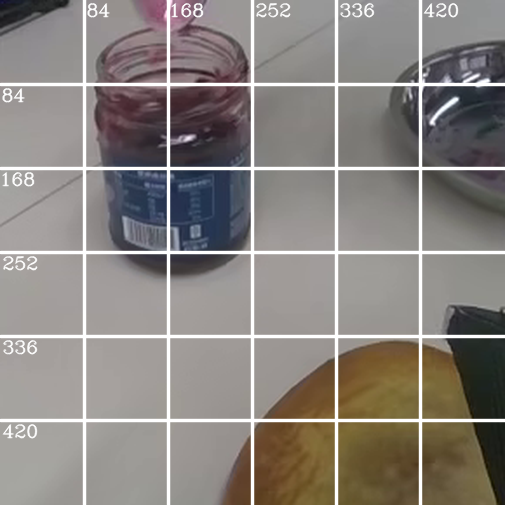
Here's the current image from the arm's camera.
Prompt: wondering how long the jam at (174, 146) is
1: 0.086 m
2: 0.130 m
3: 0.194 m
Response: 1

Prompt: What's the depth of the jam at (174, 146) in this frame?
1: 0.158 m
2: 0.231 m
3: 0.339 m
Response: 2

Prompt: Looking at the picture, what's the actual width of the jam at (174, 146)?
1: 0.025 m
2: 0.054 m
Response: 2

